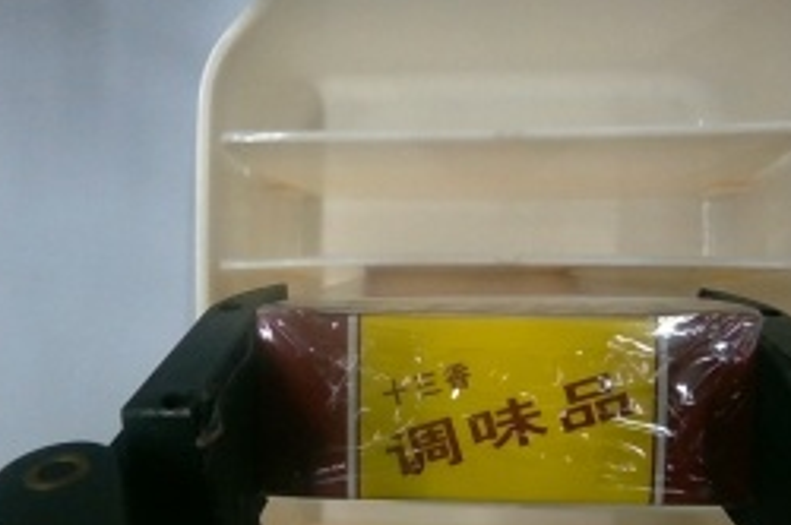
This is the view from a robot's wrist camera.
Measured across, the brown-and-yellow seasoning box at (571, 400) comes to 2.4 centimetres.
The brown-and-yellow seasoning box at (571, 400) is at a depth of 8.1 centimetres.
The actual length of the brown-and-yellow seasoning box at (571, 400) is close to 5.9 centimetres.
